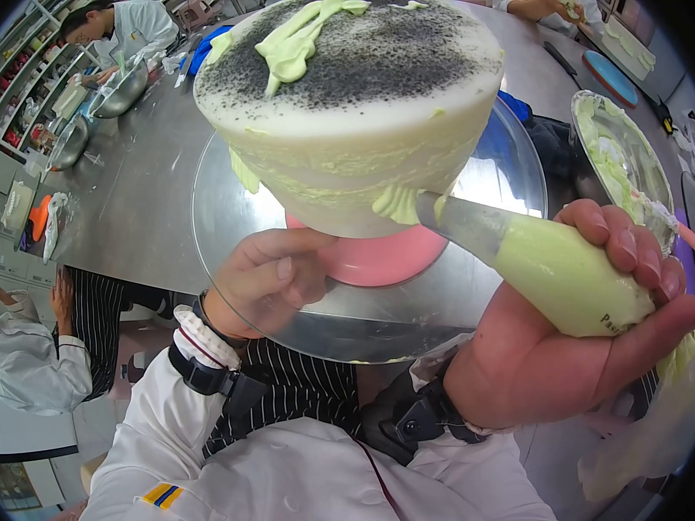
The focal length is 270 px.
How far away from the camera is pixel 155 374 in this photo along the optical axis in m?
0.21

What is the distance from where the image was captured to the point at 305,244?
184 millimetres

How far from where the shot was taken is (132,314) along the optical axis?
1167 mm

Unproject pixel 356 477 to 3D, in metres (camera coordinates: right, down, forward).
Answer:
(0.014, 0.222, 0.208)

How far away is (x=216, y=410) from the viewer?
0.24 metres

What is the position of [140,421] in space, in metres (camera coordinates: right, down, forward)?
(-0.225, 0.177, 0.185)

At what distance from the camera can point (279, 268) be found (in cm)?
17.7

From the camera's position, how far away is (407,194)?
0.364ft

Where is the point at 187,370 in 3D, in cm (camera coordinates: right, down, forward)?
(-15.9, 11.0, 21.6)

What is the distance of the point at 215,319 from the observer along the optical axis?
21.9cm

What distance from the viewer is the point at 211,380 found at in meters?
0.22

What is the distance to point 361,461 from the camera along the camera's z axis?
23.0cm
